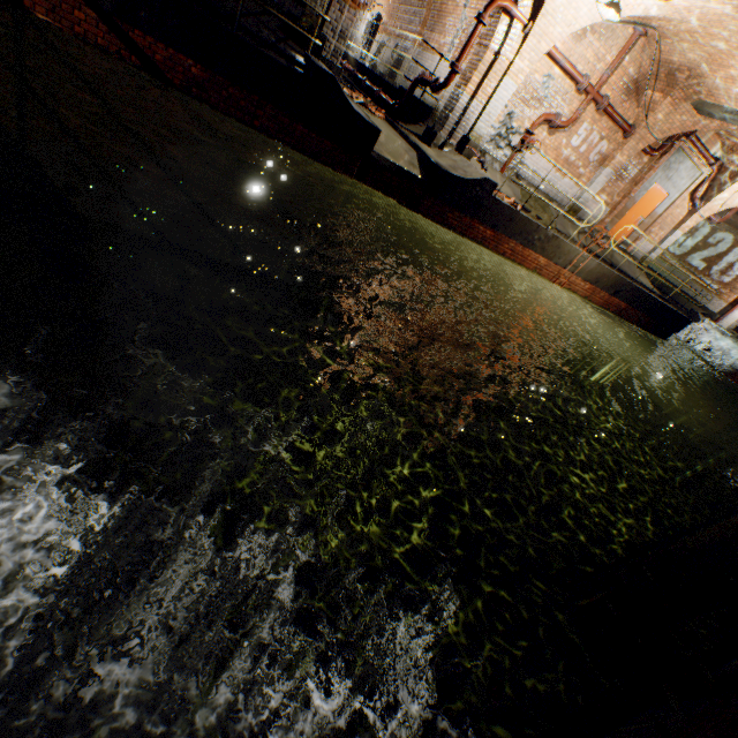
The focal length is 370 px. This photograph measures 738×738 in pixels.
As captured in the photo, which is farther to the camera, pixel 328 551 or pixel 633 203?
pixel 633 203

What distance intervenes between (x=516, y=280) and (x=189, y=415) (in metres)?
10.1

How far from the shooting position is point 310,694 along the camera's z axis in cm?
458

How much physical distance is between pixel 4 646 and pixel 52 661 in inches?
20.4

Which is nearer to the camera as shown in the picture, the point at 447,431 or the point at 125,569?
the point at 125,569

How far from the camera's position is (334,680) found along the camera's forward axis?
4824 mm

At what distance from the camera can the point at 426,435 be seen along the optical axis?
9.78 meters

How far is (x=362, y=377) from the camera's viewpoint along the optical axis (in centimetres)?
998

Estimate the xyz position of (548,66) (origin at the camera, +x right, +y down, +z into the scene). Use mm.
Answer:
(4723, -7972, 9719)

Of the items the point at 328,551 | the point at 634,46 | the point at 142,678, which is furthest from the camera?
the point at 634,46

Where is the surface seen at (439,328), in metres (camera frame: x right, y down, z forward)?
(2.41, -1.39, 12.53)

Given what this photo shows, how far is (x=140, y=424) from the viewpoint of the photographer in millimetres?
6340

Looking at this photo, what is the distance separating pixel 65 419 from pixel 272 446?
3.33m

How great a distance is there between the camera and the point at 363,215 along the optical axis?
928 cm

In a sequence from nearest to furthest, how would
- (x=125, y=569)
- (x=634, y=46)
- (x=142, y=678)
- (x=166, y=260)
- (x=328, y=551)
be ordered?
(x=142, y=678) → (x=125, y=569) → (x=328, y=551) → (x=166, y=260) → (x=634, y=46)

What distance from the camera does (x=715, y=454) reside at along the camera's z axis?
51.6 feet

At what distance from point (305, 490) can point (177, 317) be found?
15.2ft

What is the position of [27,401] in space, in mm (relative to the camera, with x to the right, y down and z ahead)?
(-5295, 509, 5715)

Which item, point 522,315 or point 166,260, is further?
point 522,315

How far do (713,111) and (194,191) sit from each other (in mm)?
13266

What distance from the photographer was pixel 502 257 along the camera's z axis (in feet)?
35.6

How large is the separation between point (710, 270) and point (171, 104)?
90.0 ft

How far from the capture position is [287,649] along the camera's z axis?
4875mm
